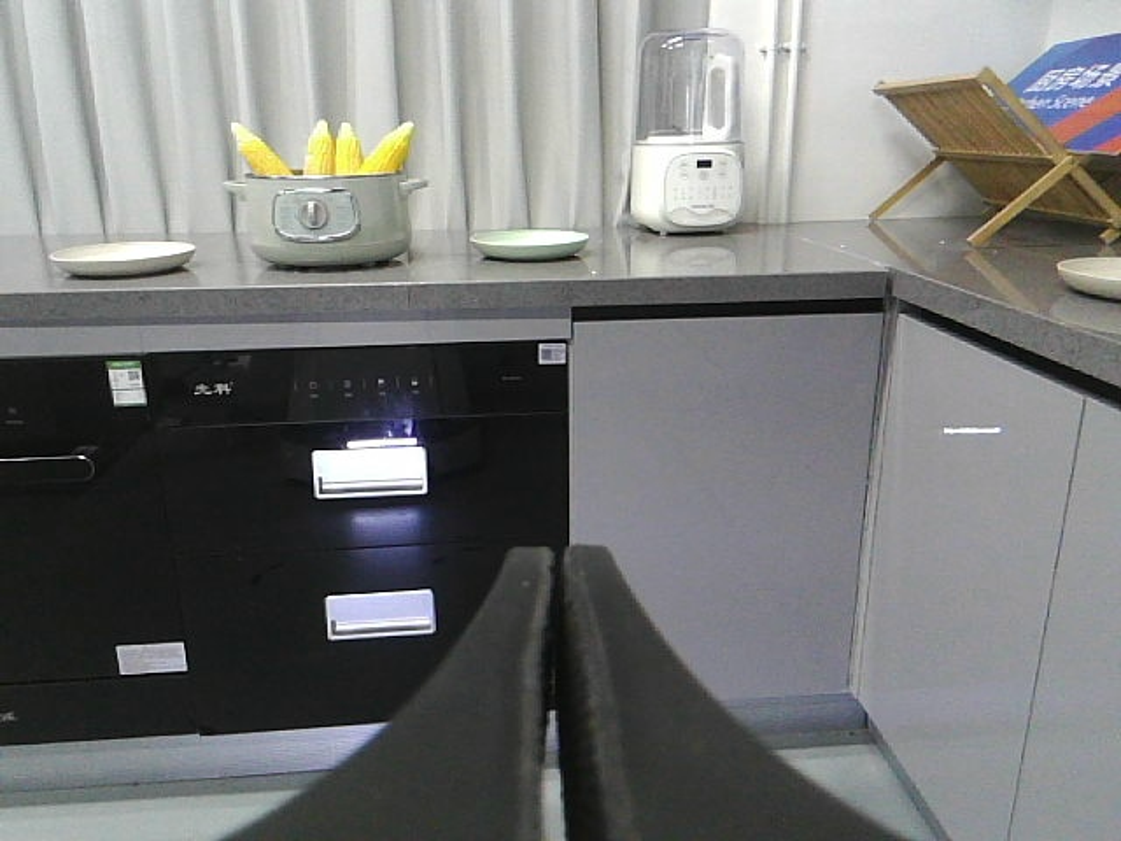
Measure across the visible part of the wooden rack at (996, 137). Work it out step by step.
Actual size ≈ 23.8 cm
Endpoints: (996, 74), (996, 233)
Size in pixels = 233 − 74 = 159 px
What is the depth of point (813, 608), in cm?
139.6
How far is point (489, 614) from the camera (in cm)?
9.6
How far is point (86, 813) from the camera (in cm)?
135.4
